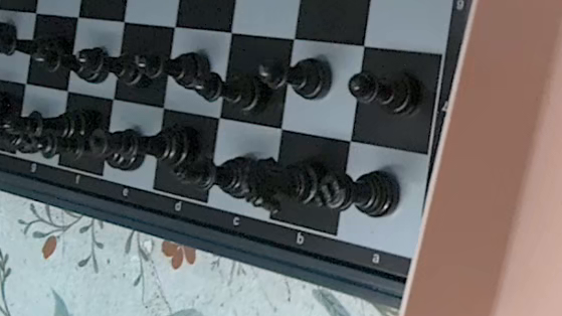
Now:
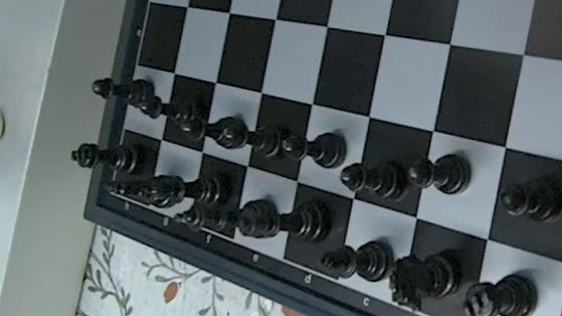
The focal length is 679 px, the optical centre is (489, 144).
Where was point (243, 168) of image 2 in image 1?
[109, 101]
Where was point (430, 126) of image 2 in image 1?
[291, 34]
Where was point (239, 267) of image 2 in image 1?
[112, 204]
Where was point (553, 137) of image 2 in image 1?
[409, 30]
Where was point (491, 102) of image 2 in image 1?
[348, 2]
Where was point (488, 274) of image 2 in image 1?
[351, 174]
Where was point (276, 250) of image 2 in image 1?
[146, 180]
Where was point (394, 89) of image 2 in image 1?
[254, 1]
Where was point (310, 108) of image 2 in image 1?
[173, 31]
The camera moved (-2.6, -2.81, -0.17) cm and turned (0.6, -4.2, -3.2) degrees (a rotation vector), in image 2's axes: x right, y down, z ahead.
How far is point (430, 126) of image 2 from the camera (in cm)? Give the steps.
Same point in image 1: (291, 34)
Lens distortion: small, but non-square pixels can throw off triangulation
Estimated depth ~ 22.3 cm
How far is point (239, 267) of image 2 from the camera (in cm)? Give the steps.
Same point in image 1: (112, 204)
Lens distortion: small, but non-square pixels can throw off triangulation
Estimated depth ~ 25.7 cm
